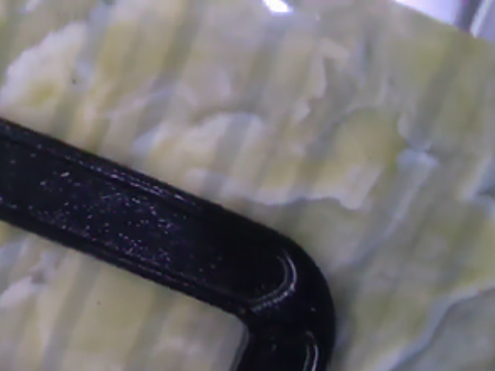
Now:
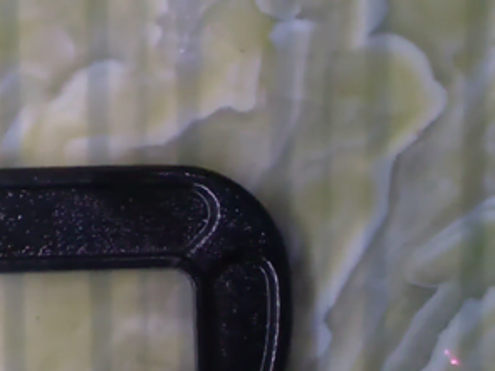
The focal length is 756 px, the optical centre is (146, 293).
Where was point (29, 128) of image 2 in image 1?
[162, 141]
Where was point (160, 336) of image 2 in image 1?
[195, 363]
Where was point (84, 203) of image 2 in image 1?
[184, 229]
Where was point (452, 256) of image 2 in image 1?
out of view
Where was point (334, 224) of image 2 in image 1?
[379, 334]
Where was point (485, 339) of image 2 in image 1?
out of view
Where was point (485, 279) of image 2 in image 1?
out of view
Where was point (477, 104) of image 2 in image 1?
out of view
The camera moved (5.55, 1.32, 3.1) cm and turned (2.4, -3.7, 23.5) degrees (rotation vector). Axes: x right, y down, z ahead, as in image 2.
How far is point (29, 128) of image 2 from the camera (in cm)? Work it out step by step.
In image 1: (162, 141)
Lens distortion: small
Corrected for the turn = (162, 141) rotated by (-2.4, 3.7, -23.5) degrees = (154, 169)
Parallax in x = 154 - 29 = 125 px
Pixels from centre = 154 - 146 = 8 px
Depth = (focal length × move right - pixels from centre × move ahead) / parallax = (756 × 5.55 - 8 × 3.1) / 125 = (4195.8 - 24.8) / 125 = 4171 / 125 = 33.4 cm
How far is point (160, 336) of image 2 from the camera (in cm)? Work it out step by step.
In image 1: (195, 363)
Lens distortion: small
Corrected for the turn = (195, 363) rotated by (-2.4, 3.7, -23.5) degrees = (274, 359)
Parallax in x = 274 - 160 = 114 px
Pixels from centre = 274 - 146 = 128 px
Depth = (focal length × move right - pixels from centre × move ahead) / parallax = (756 × 5.55 - 128 × 3.1) / 114 = (4195.8 - 396.8) / 114 = 3799 / 114 = 33.3 cm
